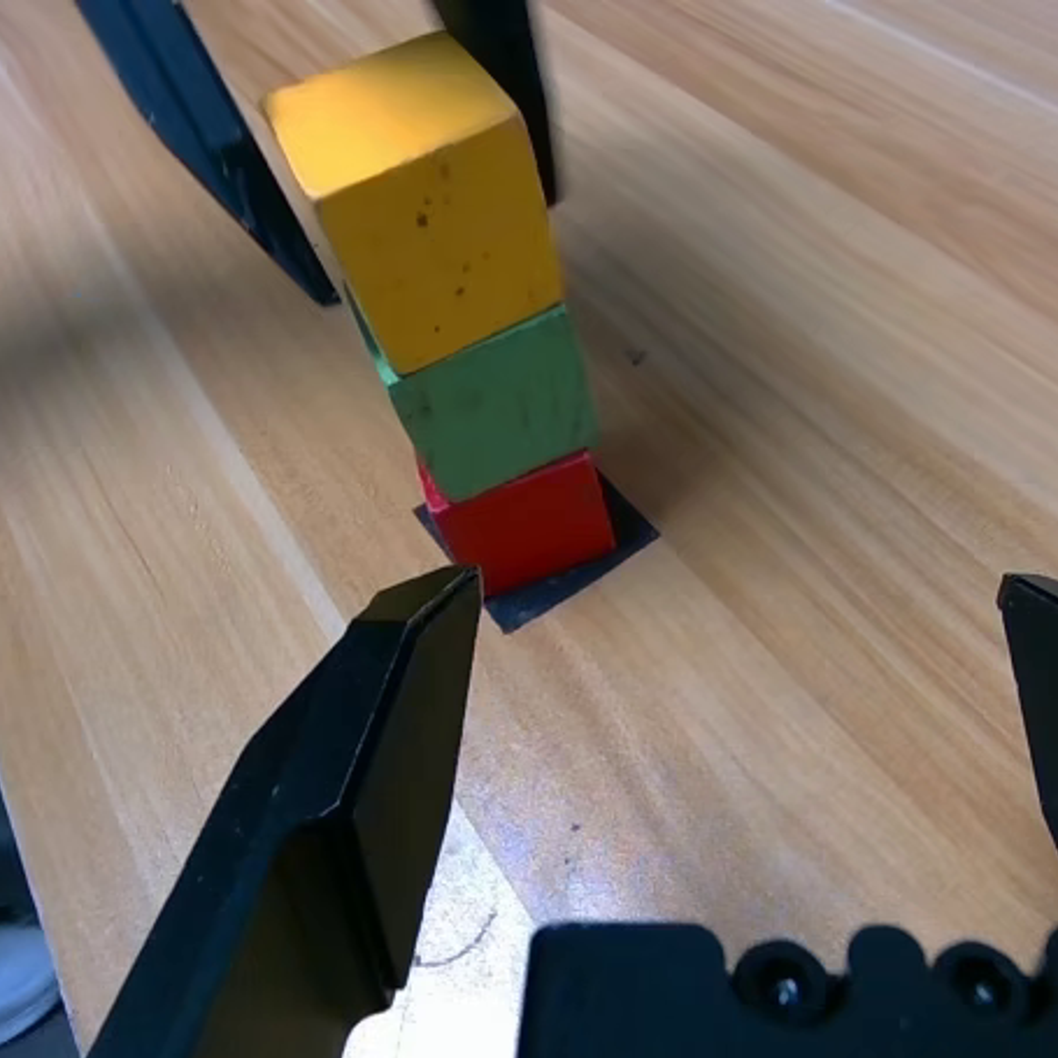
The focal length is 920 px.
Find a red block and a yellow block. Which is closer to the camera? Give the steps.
Red block: at (540, 524), depth ≈ 22.8 cm
Yellow block: at (405, 145), depth ≈ 15.6 cm
Comparison: 15.6 < 22.8
Answer: yellow block
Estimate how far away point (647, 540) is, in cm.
24.8
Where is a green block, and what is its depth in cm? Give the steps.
Location: (503, 408)
Edges: (396, 406), (573, 333)
Size in pixels = sqrt((573 - 396)^2 + (406 - 333)^2) = 191 px
Physical size ≈ 3.9 cm
Distance from the camera = focal length * physical size / size in pixels = 920 * 3.9 / 191 = 18.8 cm
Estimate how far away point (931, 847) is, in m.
0.194
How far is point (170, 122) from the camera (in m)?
0.160
